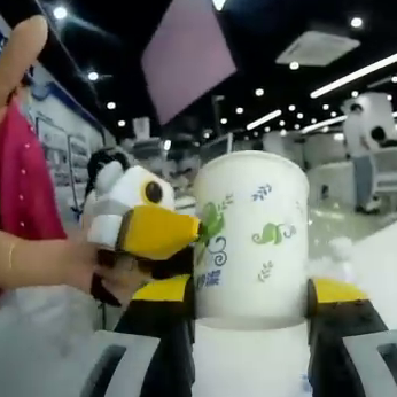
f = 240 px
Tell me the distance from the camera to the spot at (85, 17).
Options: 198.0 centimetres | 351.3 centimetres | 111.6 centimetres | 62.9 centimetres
198.0 centimetres
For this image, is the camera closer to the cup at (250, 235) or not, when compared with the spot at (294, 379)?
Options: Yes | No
Yes
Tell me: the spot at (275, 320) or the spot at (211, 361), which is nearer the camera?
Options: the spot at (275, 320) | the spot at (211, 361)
the spot at (275, 320)
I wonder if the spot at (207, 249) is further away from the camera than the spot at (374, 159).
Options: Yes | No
No
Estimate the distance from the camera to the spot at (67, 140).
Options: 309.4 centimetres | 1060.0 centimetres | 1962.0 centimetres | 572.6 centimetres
309.4 centimetres
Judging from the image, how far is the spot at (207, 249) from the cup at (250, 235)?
2.0 centimetres.
